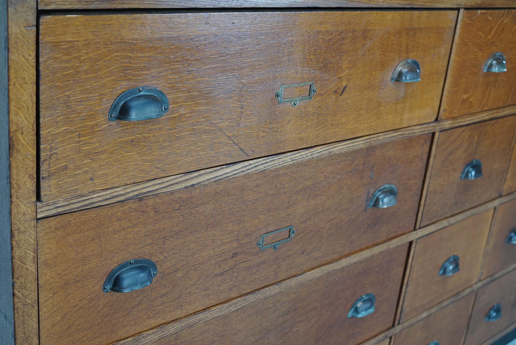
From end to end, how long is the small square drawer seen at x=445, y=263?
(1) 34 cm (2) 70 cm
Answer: 1
